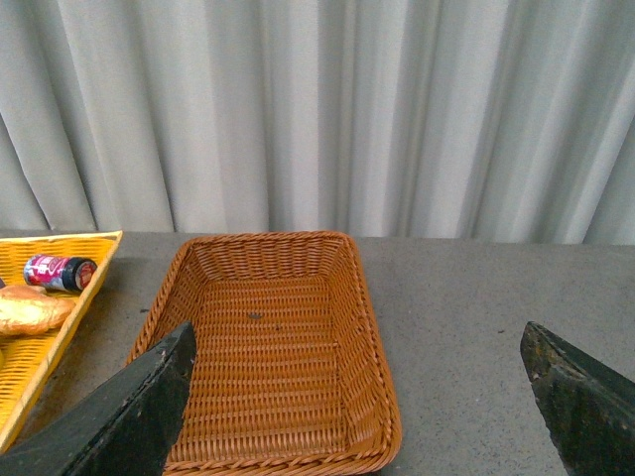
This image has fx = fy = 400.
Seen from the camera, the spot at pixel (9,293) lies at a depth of 48 cm.
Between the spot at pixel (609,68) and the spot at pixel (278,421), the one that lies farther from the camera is the spot at pixel (609,68).
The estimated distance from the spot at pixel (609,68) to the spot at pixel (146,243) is 79 cm.
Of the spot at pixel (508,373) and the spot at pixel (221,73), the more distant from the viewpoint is the spot at pixel (221,73).
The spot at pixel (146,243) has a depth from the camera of 70 cm.
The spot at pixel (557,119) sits 60 cm from the camera.
